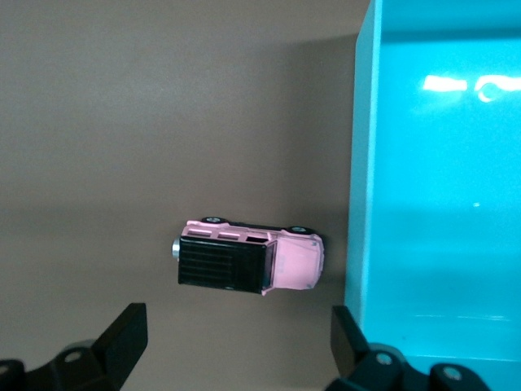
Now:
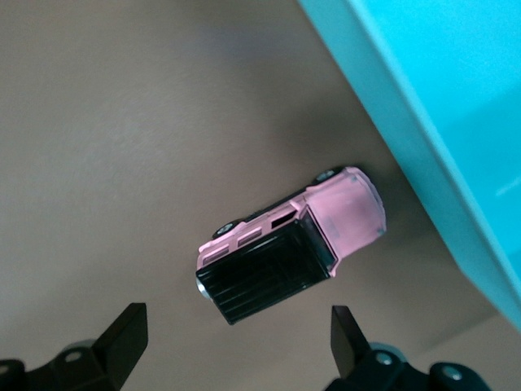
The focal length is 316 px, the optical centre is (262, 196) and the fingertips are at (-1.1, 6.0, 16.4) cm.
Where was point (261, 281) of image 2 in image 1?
[217, 268]
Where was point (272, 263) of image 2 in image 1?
[232, 262]
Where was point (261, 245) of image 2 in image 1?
[233, 246]
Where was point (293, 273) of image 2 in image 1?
[241, 277]
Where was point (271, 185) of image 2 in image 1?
[260, 212]
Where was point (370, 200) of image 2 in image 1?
[315, 263]
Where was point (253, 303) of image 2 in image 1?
[203, 279]
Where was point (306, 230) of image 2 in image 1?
[266, 255]
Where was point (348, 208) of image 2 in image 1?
[299, 258]
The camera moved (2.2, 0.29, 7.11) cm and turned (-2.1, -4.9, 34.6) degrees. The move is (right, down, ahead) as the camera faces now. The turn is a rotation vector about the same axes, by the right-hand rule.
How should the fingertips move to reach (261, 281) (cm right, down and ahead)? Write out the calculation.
Match in image 1: (217, 268)
Lens distortion: small
Corrected for the turn = (217, 268) rotated by (2.1, 4.9, -34.6) degrees = (288, 261)
Shift in x = 288 − 261 = 27 px
Pixels from centre = 288 − 262 = 26 px
Depth = (focal length × move right − pixels from centre × move ahead) ÷ shift = (316 × 2.2 − 26 × 7.11) ÷ 27 = (695.2 − 184.86) ÷ 27 = 510.34 ÷ 27 = 18.9 cm
Right of the camera = (x − centre x) × depth ÷ focal length = (261 − 262) × 18.9 ÷ 316 = -0.1 cm
Down from the camera = (y − centre y) × depth ÷ focal length = (281 − 196) × 18.9 ÷ 316 = 5.1 cm
Offset = (right, down, depth) − fingertips = (-0.1, 5.1, 18.9) − (-1.1, 6.0, 16.4) = (1.0, -0.9, 2.5) cm
If I closed now, would that point be between the fingertips? no
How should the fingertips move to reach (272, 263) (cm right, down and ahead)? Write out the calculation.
Match in image 1: (232, 262)
Lens distortion: small
Corrected for the turn = (232, 262) rotated by (2.1, 4.9, -34.6) degrees = (297, 248)
Shift in x = 297 − 272 = 25 px
Pixels from centre = 297 − 262 = 35 px
Depth = (focal length × move right − pixels from centre × move ahead) ÷ shift = (316 × 2.2 − 35 × 7.11) ÷ 25 = (695.2 − 248.85) ÷ 25 = 446.35 ÷ 25 = 17.9 cm
Right of the camera = (x − centre x) × depth ÷ focal length = (272 − 262) × 17.9 ÷ 316 = 0.6 cm
Down from the camera = (y − centre y) × depth ÷ focal length = (263 − 196) × 17.9 ÷ 316 = 3.8 cm
Offset = (right, down, depth) − fingertips = (0.6, 3.8, 17.9) − (-1.1, 6.0, 16.4) = (1.7, -2.2, 1.5) cm
If I closed now, would that point be between the fingertips? no
